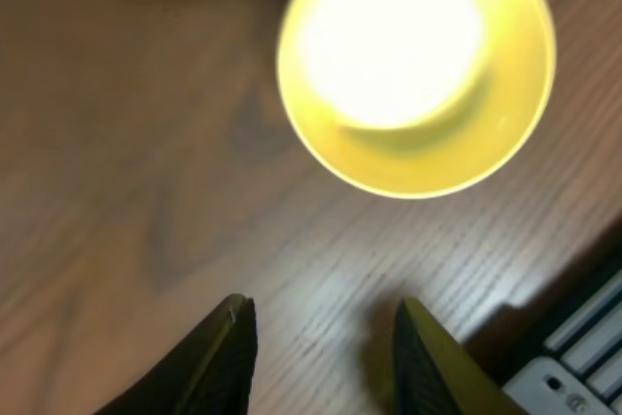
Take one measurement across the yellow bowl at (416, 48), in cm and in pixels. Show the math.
Physical size ~ 12.3 cm
Edge pixels: (277, 57), (554, 57)
Size in the image = 554 - 277 = 277 px
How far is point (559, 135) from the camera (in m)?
0.259
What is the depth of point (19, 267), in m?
0.279
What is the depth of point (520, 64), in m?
0.229
